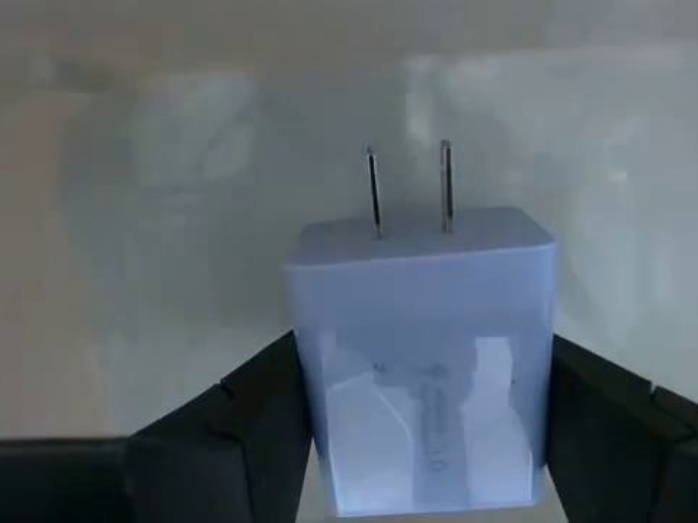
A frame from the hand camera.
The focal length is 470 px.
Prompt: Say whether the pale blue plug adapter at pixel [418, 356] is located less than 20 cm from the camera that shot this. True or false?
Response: true

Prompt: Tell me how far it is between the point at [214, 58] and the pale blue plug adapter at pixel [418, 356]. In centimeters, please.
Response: ~7.6 cm

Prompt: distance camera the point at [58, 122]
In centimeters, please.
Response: ~10.7 cm

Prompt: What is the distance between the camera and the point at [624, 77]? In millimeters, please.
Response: ~107 mm

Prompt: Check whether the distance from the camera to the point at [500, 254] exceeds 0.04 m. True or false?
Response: true

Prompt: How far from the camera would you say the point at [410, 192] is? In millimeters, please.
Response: ~113 mm

